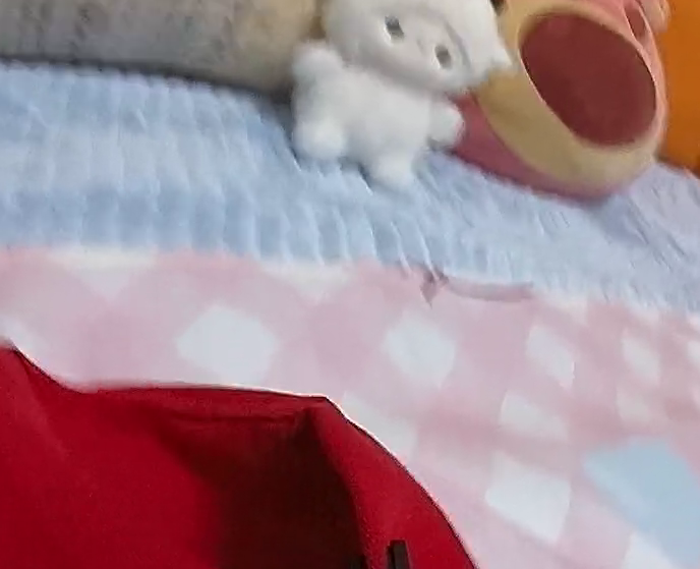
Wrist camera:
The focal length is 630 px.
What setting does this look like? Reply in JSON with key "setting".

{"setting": "indoors, on what looks like a bed"}

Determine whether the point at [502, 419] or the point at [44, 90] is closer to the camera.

the point at [502, 419]

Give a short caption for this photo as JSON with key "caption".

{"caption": "Soft toys beside checked bedding, with red fabric in front"}

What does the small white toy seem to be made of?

soft, fluffy plush fabric

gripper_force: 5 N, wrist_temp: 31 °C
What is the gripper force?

5 N

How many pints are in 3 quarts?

6 pints

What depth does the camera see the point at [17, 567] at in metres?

0.125 m

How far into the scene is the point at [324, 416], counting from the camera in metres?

0.161 m

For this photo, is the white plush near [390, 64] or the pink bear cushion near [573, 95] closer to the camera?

the white plush

